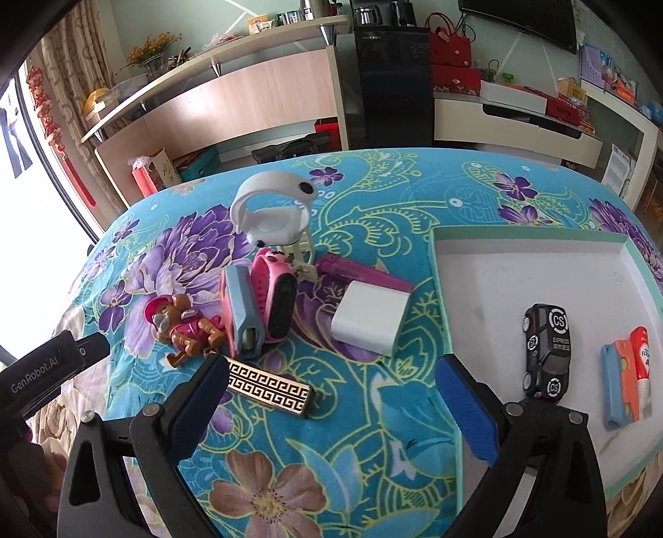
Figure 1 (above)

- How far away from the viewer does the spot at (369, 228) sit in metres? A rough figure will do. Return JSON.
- {"result_m": 0.24}
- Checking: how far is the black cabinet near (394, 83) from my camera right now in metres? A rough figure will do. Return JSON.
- {"result_m": 0.83}
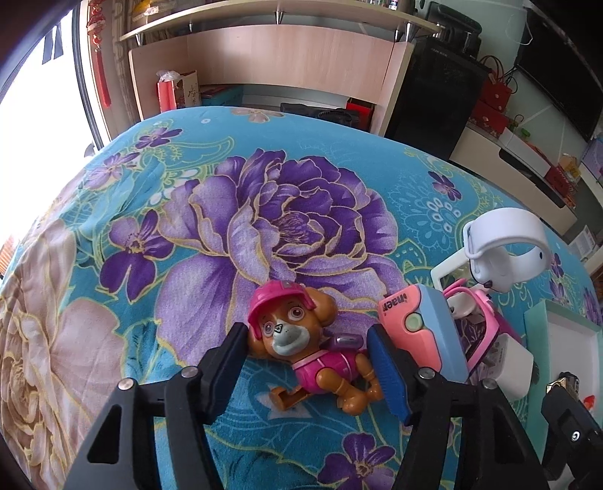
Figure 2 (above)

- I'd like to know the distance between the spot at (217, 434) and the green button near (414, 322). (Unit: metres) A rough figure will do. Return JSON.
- {"result_m": 0.12}
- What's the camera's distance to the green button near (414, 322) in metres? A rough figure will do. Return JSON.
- {"result_m": 0.11}
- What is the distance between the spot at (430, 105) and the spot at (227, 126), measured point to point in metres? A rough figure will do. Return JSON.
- {"result_m": 1.04}
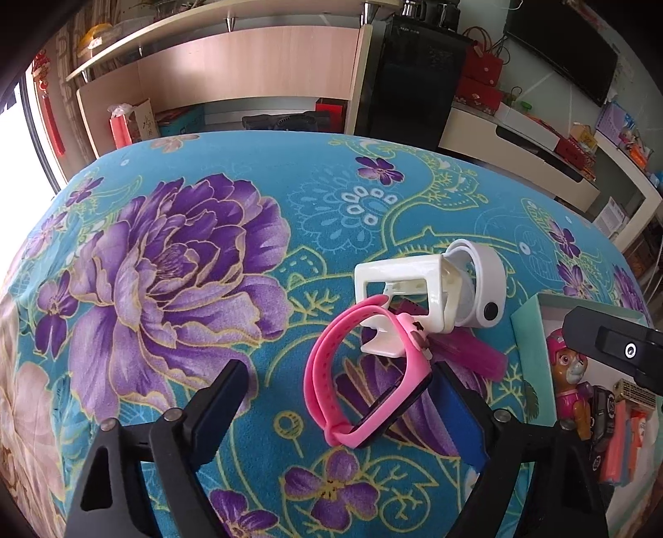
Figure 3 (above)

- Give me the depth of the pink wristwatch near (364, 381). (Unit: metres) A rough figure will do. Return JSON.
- {"result_m": 0.13}
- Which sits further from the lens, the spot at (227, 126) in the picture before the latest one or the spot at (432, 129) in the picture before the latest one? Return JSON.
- {"result": "spot at (432, 129) in the picture before the latest one"}
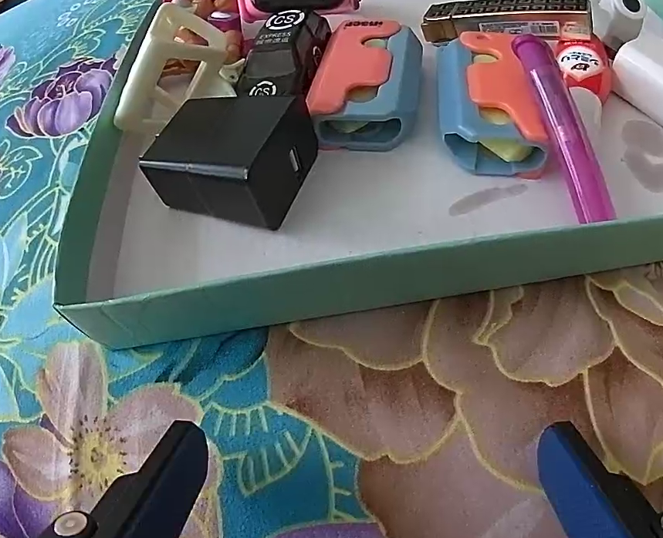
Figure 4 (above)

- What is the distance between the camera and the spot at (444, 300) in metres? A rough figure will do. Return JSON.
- {"result_m": 0.14}
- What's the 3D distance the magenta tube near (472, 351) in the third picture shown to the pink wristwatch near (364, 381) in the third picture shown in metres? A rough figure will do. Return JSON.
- {"result_m": 0.07}
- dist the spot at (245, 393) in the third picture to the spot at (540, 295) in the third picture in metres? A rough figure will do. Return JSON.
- {"result_m": 0.19}
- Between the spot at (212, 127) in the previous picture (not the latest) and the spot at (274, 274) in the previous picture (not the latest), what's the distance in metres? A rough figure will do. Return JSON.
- {"result_m": 1.59}
